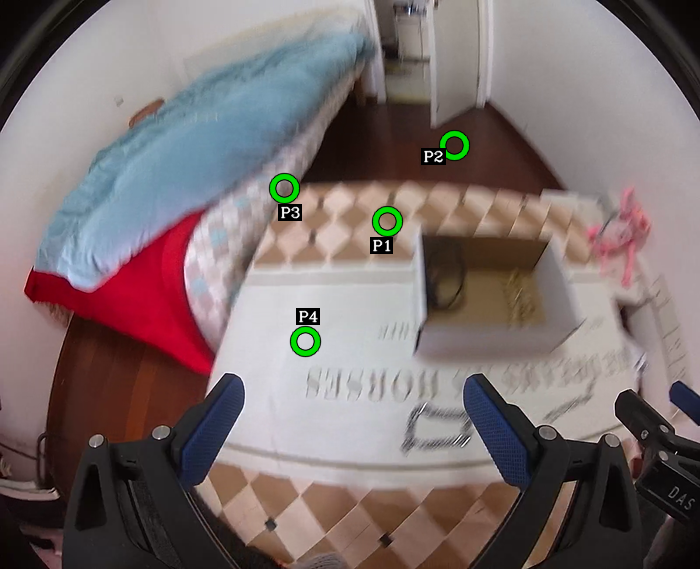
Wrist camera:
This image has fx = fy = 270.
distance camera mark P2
132.0 centimeters, roughly.

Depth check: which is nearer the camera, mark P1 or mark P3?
That's mark P1.

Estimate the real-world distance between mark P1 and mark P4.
I get 21.8 centimeters.

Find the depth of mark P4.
About 30.9 centimeters.

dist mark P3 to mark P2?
They're about 127.2 centimeters apart.

